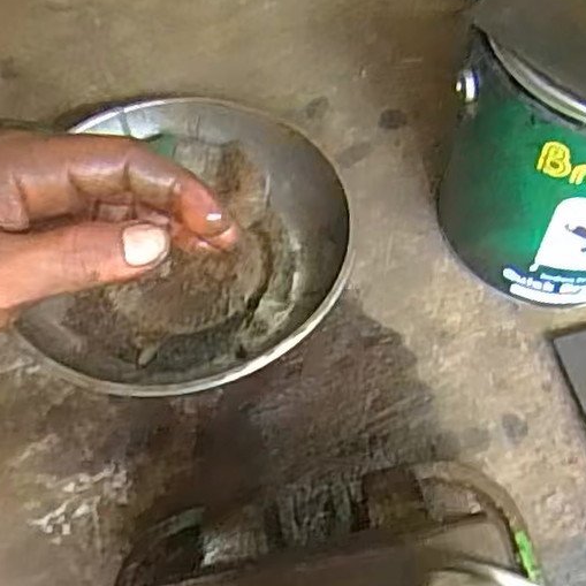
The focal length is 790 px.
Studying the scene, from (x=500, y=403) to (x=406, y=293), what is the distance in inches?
4.17

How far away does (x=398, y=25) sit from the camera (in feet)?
2.372

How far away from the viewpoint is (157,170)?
269 mm

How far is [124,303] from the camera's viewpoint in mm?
593

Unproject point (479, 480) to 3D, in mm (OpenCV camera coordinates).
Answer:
(113, 113, 482)

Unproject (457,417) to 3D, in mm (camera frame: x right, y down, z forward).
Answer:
(113, 85, 545)

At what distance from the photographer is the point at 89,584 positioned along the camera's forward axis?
512 millimetres

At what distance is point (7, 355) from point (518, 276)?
0.370 m

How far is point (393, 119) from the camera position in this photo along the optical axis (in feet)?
2.184

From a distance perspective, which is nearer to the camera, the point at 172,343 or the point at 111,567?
the point at 111,567

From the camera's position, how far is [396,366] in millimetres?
564

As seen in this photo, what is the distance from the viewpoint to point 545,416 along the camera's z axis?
1.778ft

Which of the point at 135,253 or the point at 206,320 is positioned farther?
the point at 206,320

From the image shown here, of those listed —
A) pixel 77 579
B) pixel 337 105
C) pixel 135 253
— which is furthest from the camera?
pixel 337 105

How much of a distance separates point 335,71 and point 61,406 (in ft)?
1.192

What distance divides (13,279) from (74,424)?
1.100 feet

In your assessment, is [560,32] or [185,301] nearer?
[560,32]

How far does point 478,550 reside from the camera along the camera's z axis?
0.371 m

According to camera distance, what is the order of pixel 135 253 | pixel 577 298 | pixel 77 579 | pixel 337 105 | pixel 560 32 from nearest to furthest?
pixel 135 253 < pixel 560 32 < pixel 77 579 < pixel 577 298 < pixel 337 105

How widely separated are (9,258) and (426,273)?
1.319ft

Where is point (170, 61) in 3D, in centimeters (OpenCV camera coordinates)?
(-11.3, -21.4, 72.3)

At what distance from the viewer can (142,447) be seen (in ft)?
1.805

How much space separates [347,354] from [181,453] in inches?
5.17
